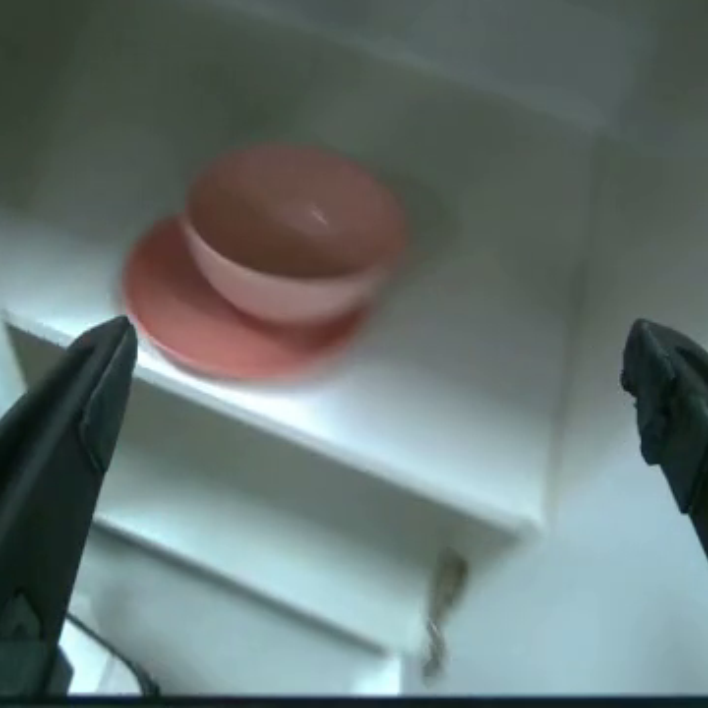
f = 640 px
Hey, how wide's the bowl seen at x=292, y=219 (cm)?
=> 13.2
